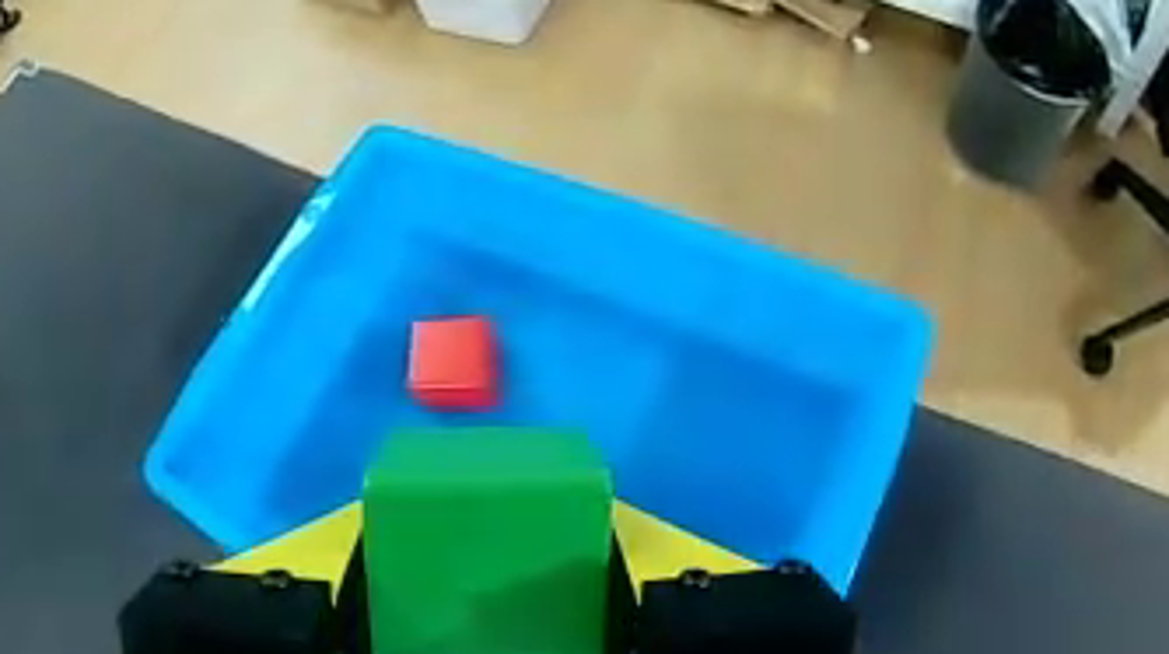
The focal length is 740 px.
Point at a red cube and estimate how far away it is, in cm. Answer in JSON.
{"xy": [453, 358], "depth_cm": 27.7}
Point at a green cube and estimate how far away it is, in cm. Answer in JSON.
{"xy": [488, 547], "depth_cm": 9.4}
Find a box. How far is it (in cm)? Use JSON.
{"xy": [827, 442], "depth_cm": 26.0}
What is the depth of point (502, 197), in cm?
28.1
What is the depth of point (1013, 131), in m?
0.97
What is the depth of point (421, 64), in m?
1.42
